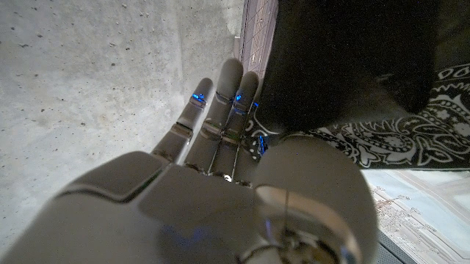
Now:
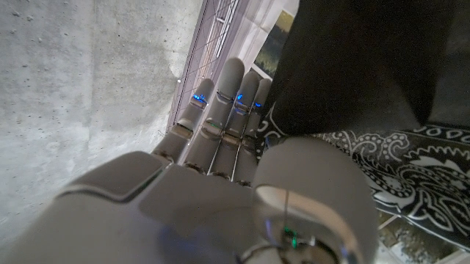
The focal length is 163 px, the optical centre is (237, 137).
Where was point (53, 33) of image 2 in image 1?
[158, 21]
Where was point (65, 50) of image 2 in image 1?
[165, 33]
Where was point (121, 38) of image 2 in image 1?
[193, 9]
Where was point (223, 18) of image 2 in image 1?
out of view
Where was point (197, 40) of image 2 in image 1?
out of view
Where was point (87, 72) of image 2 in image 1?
[177, 48]
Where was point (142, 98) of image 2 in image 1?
[211, 62]
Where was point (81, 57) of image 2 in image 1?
[173, 36]
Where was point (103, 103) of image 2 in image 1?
[188, 73]
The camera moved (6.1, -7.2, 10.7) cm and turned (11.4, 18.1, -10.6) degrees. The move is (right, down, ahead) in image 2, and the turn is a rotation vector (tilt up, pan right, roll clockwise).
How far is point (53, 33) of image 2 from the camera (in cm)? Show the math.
In image 1: (158, 21)
Lens distortion: small, but non-square pixels can throw off triangulation
Depth by eye ≈ 34.8 cm
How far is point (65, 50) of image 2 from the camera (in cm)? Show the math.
In image 1: (165, 33)
Lens distortion: small, but non-square pixels can throw off triangulation
Depth by eye ≈ 38.1 cm
